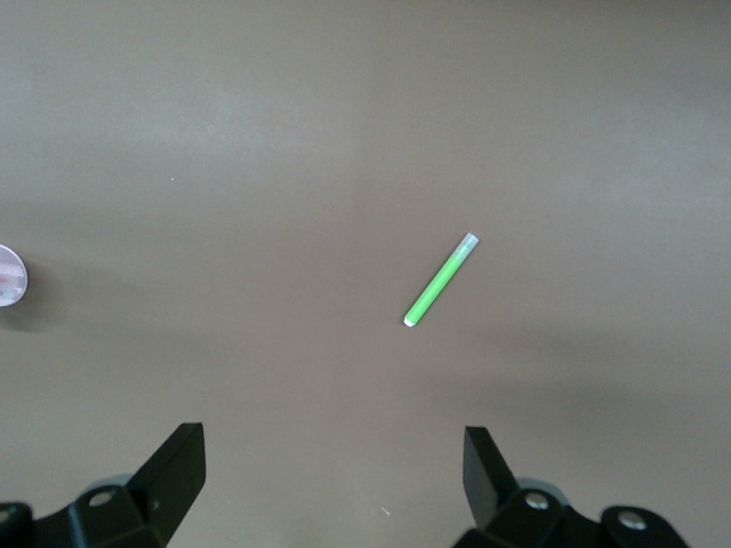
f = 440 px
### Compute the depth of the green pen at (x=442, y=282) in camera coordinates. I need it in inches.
~20.7in

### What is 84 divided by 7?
84 divided by 7 is 12.

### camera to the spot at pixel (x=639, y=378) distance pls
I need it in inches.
~21.1in

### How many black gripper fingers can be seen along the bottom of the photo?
There are two black gripper fingers.

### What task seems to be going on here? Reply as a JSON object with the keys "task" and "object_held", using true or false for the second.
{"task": "probably getting ready to pick up an object from the surface", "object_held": false}

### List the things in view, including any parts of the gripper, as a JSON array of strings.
["green marker-like stick with pale ends", "round pale pinkish object cut off at the left edge", "two black gripper fingers", "plain grey-brown surface"]

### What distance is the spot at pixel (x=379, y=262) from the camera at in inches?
~21.0in

